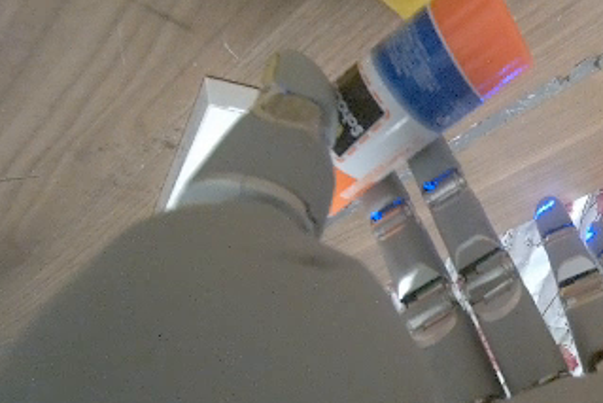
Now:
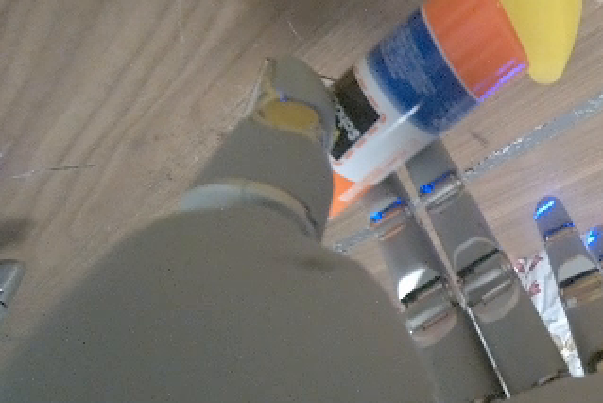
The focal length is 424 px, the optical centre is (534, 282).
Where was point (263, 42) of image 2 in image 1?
[201, 62]
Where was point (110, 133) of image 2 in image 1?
[54, 146]
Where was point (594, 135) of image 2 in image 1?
[528, 130]
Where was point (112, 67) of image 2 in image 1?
[55, 87]
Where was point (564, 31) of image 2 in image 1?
hidden
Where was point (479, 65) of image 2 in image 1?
moved
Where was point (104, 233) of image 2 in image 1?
[49, 239]
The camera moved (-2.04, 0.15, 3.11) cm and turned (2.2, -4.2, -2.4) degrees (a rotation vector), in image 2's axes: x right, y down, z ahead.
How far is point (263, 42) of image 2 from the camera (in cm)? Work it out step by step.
Match in image 1: (201, 62)
Lens distortion: small, but non-square pixels can throw off triangulation
Estimated depth ≈ 18.2 cm
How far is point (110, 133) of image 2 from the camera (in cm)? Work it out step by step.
Match in image 1: (54, 146)
Lens distortion: small, but non-square pixels can throw off triangulation
Estimated depth ≈ 21.0 cm
